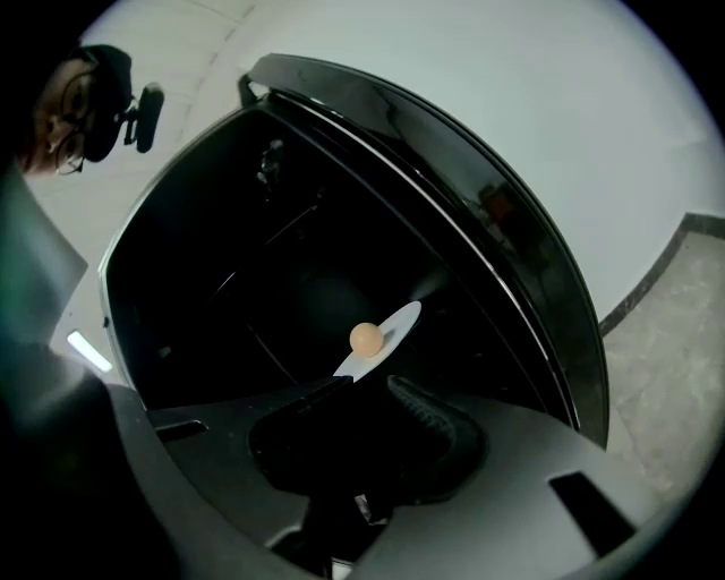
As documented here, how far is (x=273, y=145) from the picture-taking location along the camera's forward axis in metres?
0.167

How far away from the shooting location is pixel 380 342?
0.188 meters

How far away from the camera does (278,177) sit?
0.668 ft
